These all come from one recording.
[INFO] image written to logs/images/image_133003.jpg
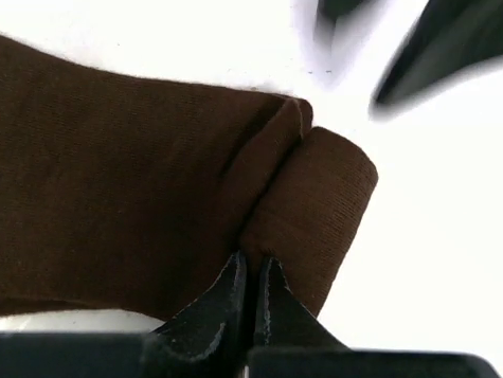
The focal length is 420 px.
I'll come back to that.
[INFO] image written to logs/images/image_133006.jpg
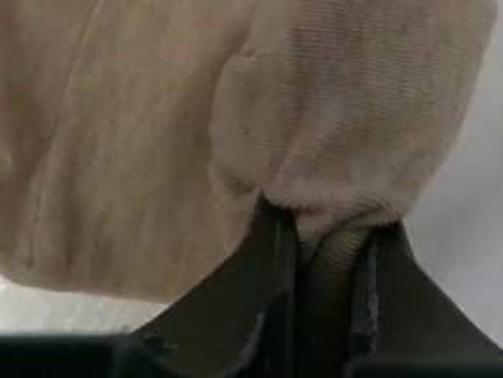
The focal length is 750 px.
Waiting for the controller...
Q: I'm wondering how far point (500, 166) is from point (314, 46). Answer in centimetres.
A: 6.8 cm
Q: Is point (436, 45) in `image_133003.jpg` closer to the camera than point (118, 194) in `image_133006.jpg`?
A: Yes
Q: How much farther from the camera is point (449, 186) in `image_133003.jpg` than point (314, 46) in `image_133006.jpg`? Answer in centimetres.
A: 9.4 cm
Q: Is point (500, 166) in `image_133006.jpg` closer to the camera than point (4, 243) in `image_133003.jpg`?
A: No
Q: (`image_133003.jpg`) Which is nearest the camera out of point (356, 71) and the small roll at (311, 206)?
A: The small roll at (311, 206)
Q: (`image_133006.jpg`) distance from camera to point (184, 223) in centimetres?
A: 15.8 cm
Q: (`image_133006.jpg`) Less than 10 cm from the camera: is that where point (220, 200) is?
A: No
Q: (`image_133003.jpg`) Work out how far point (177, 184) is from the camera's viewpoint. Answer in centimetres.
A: 15.1 cm
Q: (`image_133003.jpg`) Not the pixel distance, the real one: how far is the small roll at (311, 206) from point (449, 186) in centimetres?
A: 10.9 cm
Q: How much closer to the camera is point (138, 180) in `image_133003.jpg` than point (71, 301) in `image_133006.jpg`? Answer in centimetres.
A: 2.3 cm
